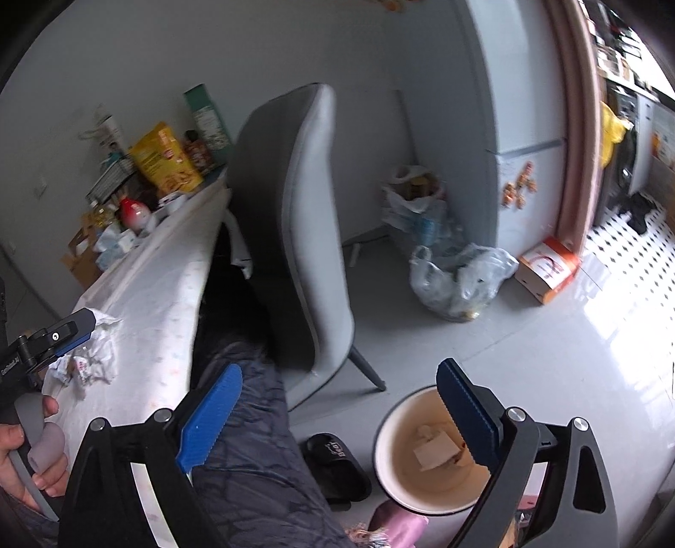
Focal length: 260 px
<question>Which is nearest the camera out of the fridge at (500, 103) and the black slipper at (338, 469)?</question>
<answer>the fridge</answer>
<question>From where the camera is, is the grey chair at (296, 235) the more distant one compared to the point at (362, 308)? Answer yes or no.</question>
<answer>no</answer>
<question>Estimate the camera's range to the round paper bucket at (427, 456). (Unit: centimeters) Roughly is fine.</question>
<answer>around 47 cm</answer>
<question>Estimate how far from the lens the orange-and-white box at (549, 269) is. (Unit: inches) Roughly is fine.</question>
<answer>around 31 in</answer>
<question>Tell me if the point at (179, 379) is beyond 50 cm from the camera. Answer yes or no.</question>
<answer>no</answer>
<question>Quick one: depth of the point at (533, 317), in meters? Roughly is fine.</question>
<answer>around 0.80 m</answer>
